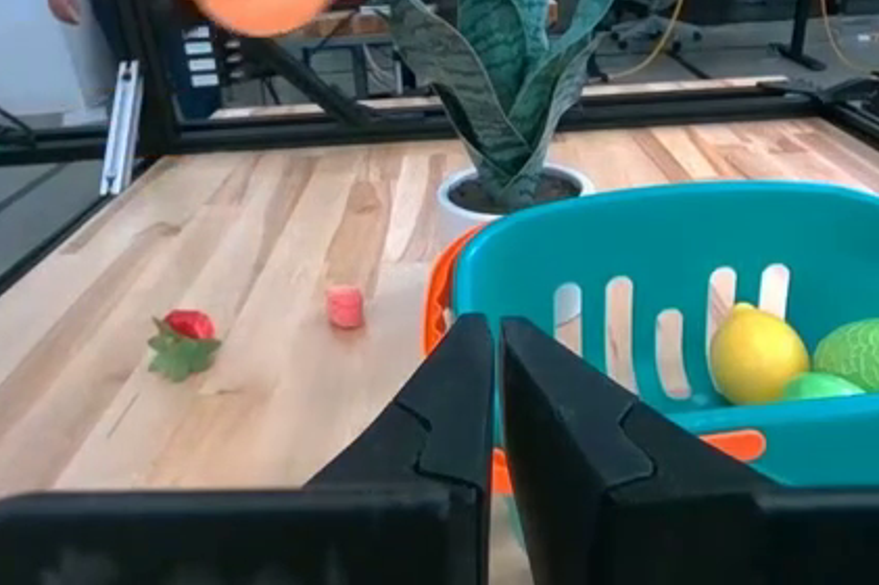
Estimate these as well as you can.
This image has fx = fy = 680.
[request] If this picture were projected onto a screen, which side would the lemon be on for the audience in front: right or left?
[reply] right
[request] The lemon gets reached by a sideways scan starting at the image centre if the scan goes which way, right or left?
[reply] right
